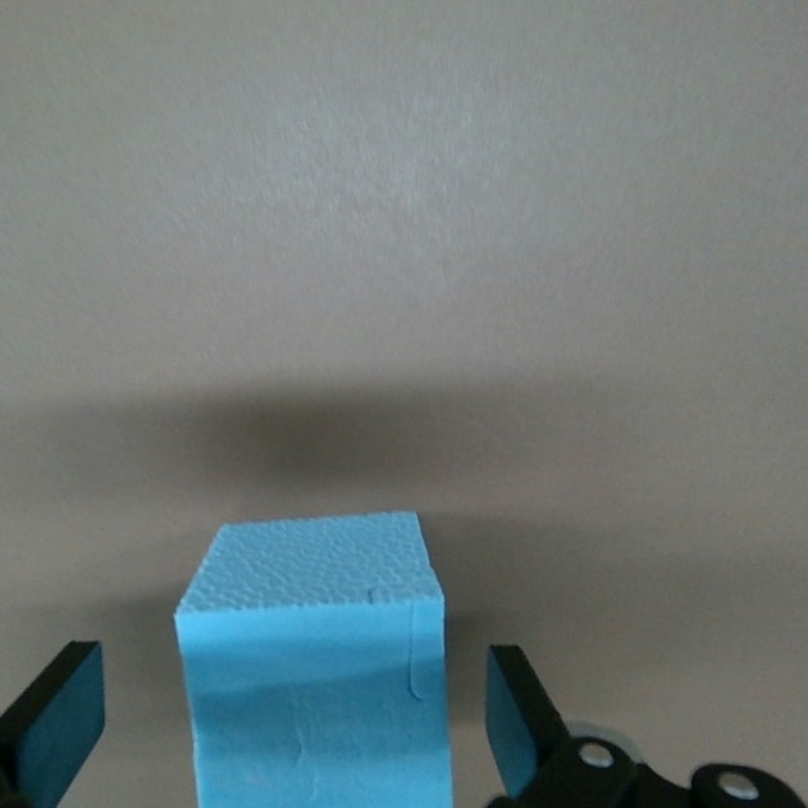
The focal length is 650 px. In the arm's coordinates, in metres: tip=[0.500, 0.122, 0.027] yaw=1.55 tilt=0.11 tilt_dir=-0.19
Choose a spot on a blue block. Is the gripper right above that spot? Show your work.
Blue block: at (312, 665)
Going straight down, the gripper lands at: (297, 657)
Error right in the picture: about 0.006 m
Error up in the picture: about 0.014 m
Picture right, in the arm's axes = (cos(yaw), sin(yaw)) = (cos(1.55), sin(1.55)) = (0.021, 1.000)
Picture up, in the arm's axes = (-sin(yaw), cos(yaw)) = (-1.000, 0.021)
Move = error right * picture right + error up * picture up = 0.006 * (0.021, 1.000) + 0.014 * (-1.000, 0.021) = (-0.014, 0.006) m
New position = tip + move = (0.500, 0.122) + (-0.014, 0.006) = (0.486, 0.128) m
Length of the move = sqrt((-0.014)^2 + 0.006^2) = 0.015 m
Lined up (within 0.02 m)? 0.015 < 0.02, so yes
